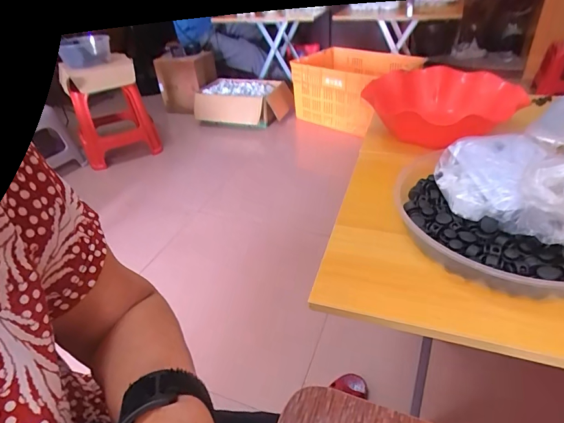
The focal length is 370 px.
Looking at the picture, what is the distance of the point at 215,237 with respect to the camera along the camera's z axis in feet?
6.554

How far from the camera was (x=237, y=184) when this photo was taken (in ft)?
6.310

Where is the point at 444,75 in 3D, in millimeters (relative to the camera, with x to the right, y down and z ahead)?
(294, -246, 669)

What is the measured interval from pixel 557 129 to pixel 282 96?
1495mm

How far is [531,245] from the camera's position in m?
0.356

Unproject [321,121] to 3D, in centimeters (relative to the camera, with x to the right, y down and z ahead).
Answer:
(20.6, -47.6, 195.0)

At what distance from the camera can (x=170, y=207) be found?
1879mm

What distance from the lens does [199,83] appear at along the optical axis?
1988mm

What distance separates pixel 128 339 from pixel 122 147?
1.550 meters

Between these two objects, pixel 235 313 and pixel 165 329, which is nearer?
pixel 165 329

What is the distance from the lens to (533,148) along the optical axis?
1.416 ft

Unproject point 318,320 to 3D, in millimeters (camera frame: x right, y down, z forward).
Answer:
(184, 548, 1861)

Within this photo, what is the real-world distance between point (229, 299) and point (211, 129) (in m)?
0.914

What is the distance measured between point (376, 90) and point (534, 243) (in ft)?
1.256

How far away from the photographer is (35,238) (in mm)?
222

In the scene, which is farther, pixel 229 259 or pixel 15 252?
pixel 229 259

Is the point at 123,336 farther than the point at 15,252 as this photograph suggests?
Yes

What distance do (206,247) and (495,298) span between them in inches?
69.53

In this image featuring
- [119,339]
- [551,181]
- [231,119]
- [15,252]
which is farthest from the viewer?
[231,119]

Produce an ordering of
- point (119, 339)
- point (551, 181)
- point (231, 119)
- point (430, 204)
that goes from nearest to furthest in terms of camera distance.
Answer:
point (119, 339)
point (551, 181)
point (430, 204)
point (231, 119)

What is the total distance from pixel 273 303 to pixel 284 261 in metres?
0.245

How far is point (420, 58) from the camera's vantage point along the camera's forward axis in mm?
2021

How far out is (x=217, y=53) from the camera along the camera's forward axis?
7.064ft
